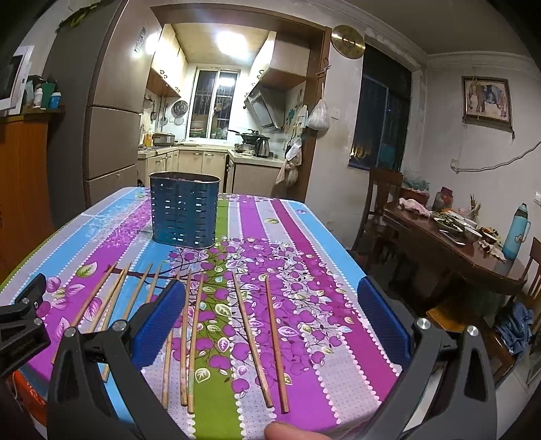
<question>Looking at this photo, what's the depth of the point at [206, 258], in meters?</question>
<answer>0.387 m</answer>
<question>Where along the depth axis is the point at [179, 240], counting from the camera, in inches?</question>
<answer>15.8 in</answer>
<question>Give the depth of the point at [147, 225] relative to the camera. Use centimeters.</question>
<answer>46.2 cm</answer>
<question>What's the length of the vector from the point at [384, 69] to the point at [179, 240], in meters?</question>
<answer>2.403 m</answer>
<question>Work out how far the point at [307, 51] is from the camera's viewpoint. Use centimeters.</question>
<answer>143.0 cm</answer>
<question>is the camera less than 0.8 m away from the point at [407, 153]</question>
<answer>No</answer>
